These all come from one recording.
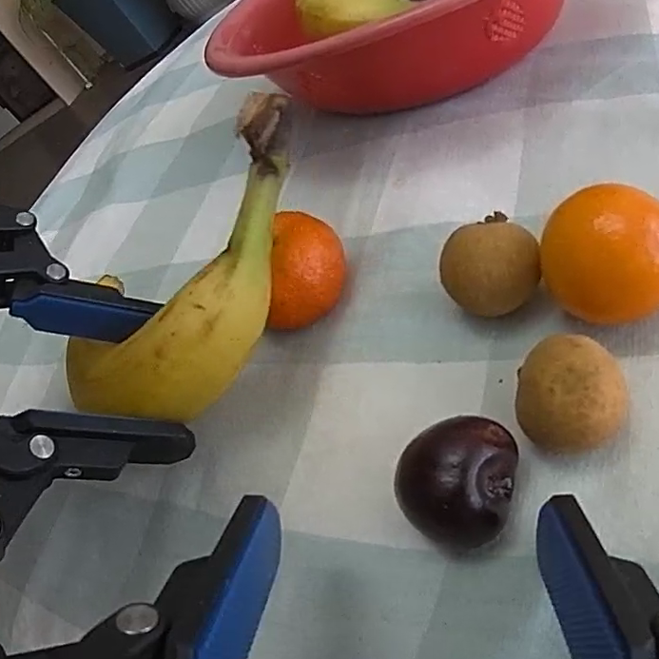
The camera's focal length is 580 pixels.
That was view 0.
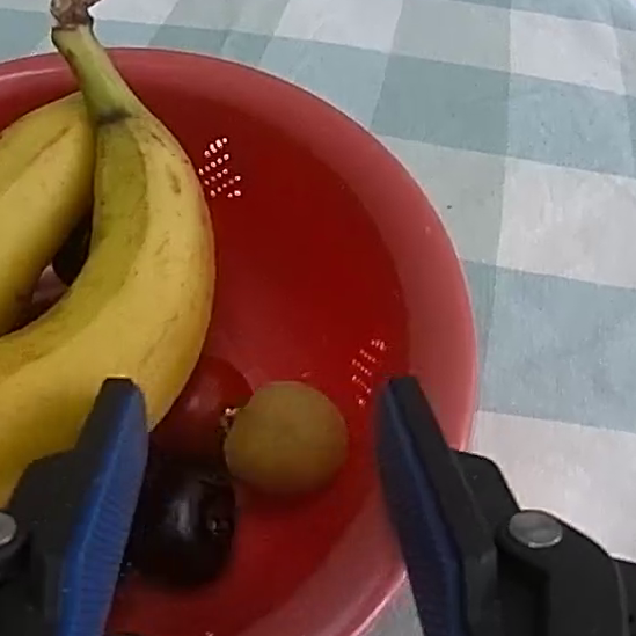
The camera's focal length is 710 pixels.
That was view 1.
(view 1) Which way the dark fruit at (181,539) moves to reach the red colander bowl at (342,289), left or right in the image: right.
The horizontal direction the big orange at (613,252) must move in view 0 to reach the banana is left.
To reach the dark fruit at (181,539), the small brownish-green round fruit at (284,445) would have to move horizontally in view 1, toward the left.
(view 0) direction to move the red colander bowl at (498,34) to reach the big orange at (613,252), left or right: right
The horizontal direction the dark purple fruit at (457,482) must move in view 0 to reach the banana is left.
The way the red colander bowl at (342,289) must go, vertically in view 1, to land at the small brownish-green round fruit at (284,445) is down.
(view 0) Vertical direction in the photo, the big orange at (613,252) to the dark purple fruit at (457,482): down.
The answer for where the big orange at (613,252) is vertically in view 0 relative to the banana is down.
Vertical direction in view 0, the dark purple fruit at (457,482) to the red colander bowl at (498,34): up.
